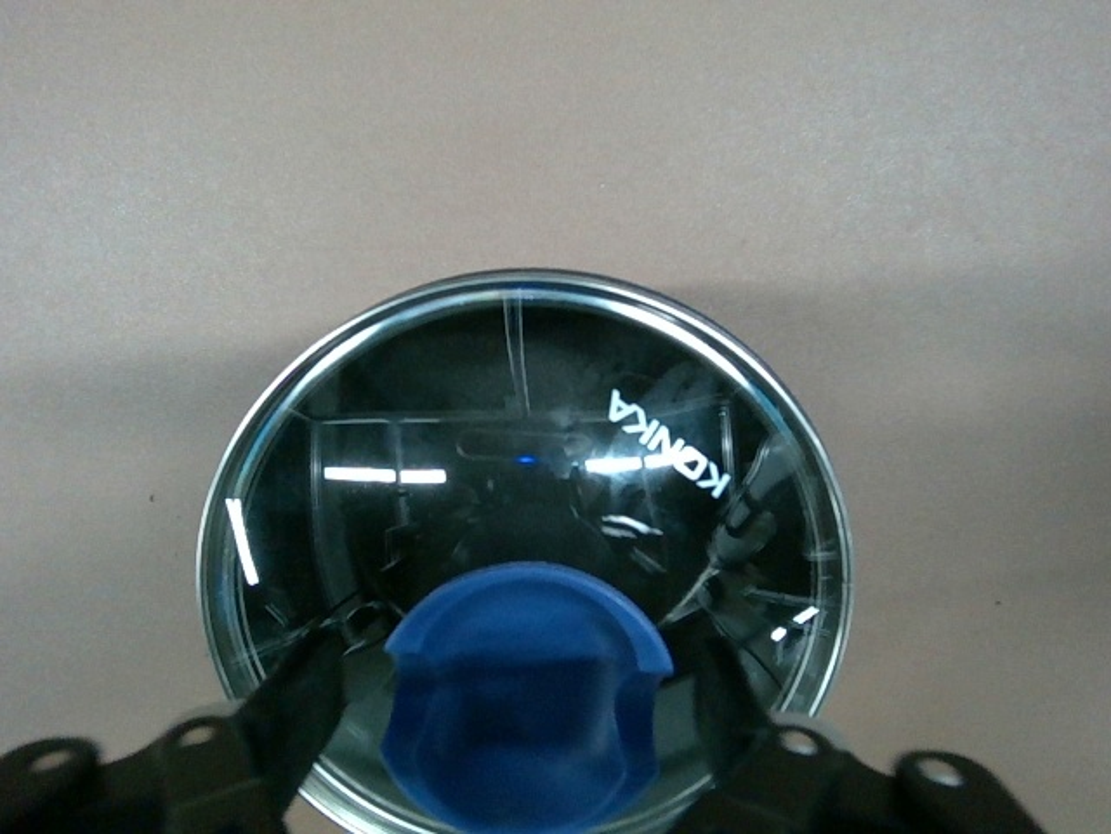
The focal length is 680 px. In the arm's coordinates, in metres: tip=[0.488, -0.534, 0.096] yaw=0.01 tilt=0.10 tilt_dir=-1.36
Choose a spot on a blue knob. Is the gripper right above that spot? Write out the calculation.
Blue knob: pixel (530, 668)
Spot straight below the gripper: (518, 679)
Offset right in the image: about 0.004 m
Offset up in the image: about 0.018 m
Image right, in the arm's axes = (cos(yaw), sin(yaw)) = (cos(0.01), sin(0.01)) = (1.000, 0.010)
Image up, in the arm's axes = (-sin(yaw), cos(yaw)) = (-0.010, 1.000)
Move = offset right * image right + offset up * image up = 0.004 * (1.000, 0.010) + 0.018 * (-0.010, 1.000) = (0.004, 0.018) m
Target = tip + move = (0.488, -0.534) + (0.004, 0.018) = (0.492, -0.516) m
Distance to move = sqrt(0.004^2 + 0.018^2) = 0.018 m
Lined up (within 0.02 m)? 0.018 < 0.02, so yes
